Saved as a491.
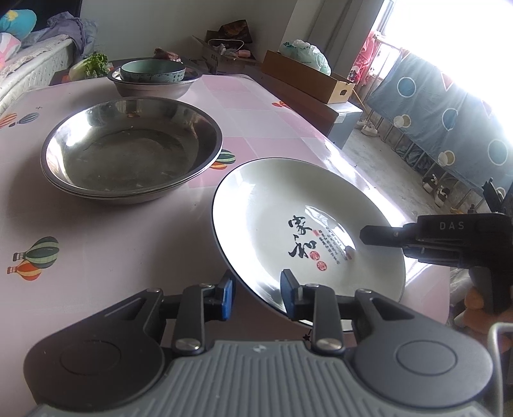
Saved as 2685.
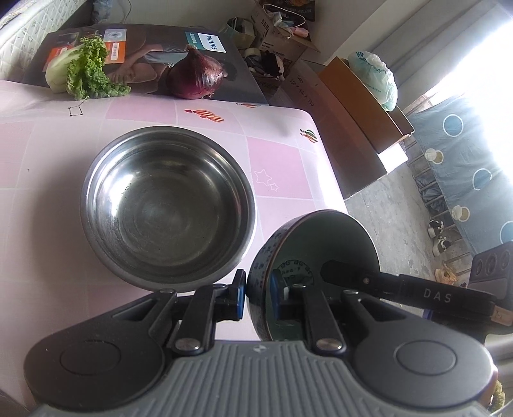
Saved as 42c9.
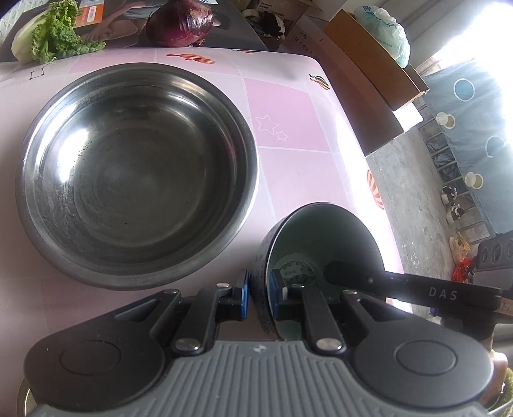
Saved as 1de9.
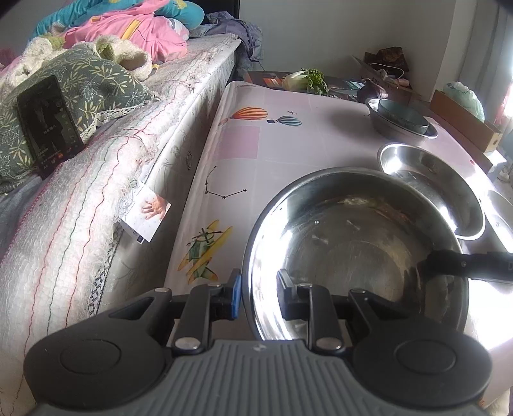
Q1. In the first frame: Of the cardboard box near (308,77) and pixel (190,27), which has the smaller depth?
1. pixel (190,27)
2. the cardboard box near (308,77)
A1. 2

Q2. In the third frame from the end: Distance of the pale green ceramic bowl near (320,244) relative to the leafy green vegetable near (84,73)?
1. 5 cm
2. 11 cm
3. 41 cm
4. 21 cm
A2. 3

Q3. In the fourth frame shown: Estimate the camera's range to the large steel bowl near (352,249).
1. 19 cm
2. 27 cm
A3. 1

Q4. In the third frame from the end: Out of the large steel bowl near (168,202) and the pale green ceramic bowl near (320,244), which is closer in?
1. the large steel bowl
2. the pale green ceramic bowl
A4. 2

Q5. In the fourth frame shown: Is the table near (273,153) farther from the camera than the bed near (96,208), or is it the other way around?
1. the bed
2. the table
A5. 2

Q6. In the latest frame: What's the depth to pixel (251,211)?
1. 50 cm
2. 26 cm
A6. 2

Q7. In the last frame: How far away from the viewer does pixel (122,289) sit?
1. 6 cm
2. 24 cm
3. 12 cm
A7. 2

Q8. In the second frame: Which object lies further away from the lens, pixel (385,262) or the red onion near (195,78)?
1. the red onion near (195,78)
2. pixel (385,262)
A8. 2

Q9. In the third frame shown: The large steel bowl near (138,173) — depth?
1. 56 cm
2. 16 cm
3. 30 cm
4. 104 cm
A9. 2

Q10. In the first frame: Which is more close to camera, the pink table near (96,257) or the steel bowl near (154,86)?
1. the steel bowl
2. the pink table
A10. 2

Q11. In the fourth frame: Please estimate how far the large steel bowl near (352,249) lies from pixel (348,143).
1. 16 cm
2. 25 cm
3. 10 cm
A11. 2

